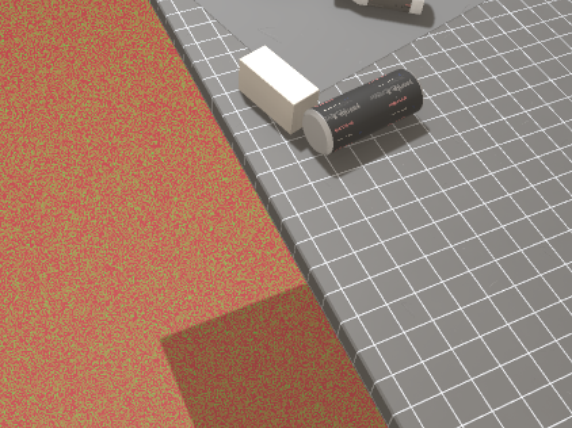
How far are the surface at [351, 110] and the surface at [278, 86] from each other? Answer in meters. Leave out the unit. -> 0.085
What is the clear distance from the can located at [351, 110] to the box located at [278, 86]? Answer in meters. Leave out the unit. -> 0.005
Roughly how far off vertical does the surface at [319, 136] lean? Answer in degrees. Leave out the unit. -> 1
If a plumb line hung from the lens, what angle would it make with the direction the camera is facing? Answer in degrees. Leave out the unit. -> 36
